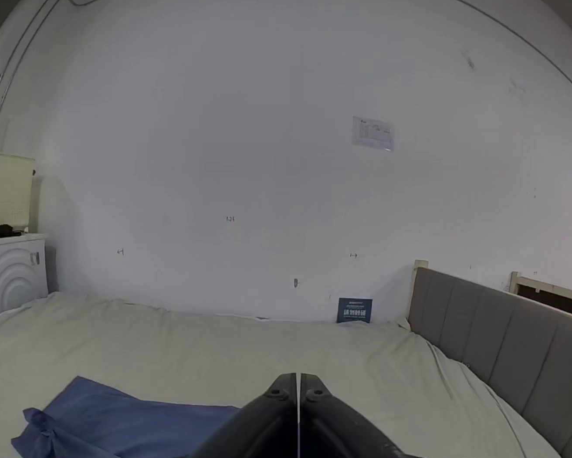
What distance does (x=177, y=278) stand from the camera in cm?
118.0

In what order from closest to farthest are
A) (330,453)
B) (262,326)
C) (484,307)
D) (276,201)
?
(330,453) < (484,307) < (262,326) < (276,201)

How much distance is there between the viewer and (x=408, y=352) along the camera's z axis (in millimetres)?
752

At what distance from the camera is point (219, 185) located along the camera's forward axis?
1193 millimetres

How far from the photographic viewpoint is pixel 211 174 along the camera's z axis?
1.194m

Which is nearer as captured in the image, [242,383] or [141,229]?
[242,383]

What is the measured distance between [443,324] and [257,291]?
852mm

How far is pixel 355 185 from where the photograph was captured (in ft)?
3.902

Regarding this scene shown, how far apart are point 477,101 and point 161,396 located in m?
2.151

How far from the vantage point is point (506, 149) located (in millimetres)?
1193

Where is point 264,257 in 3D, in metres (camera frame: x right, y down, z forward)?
(-0.103, 0.135, 1.183)

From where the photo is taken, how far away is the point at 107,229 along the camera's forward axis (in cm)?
119.5

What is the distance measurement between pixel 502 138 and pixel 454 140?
48.2 cm

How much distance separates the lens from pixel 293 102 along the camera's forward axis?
1.196m

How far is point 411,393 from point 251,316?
0.846 m

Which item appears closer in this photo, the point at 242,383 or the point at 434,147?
the point at 242,383

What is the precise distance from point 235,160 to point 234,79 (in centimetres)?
48.0

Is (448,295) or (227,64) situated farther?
(227,64)

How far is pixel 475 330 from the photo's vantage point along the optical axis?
1.883 ft

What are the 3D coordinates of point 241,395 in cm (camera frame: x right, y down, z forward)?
(-11.9, 40.5, 51.1)

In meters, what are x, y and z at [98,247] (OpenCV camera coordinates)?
(-1.101, 0.063, 1.193)

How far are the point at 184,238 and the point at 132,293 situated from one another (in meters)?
0.452

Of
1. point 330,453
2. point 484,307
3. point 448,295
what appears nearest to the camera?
point 330,453
